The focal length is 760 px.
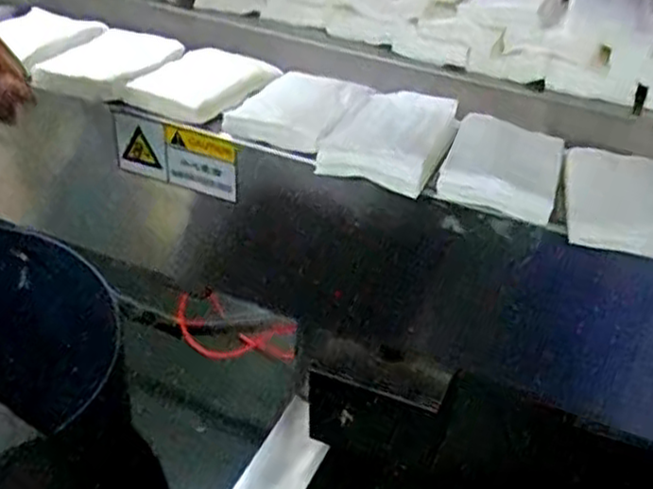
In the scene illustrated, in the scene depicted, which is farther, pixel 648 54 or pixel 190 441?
pixel 190 441

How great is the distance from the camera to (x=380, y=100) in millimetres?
538

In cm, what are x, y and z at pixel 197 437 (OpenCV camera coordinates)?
(-25.7, 38.4, 151.6)

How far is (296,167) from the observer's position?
1.677ft

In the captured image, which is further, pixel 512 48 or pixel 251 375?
pixel 251 375

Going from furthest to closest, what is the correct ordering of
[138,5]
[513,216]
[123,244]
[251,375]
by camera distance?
[251,375] → [138,5] → [123,244] → [513,216]

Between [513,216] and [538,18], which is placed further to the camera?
[538,18]

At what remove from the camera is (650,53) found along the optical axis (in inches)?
23.80

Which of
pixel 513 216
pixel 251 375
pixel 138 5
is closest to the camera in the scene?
pixel 513 216

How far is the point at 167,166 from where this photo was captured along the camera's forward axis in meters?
0.575

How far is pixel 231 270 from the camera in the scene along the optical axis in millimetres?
612

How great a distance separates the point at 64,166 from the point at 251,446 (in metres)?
0.953

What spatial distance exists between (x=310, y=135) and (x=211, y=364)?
1.042m

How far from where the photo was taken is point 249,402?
1.464 m

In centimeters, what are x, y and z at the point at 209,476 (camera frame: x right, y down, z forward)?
(-23.2, 46.1, 151.4)

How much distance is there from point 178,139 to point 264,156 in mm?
76

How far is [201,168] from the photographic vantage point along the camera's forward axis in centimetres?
56.0

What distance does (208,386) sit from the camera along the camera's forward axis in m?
1.494

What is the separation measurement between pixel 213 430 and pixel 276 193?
1069 mm

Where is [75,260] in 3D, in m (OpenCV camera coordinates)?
(-0.382, 0.024, 1.171)

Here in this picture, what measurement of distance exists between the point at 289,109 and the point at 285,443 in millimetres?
824

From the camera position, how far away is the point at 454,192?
1.535 ft

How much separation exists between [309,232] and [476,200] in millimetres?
131
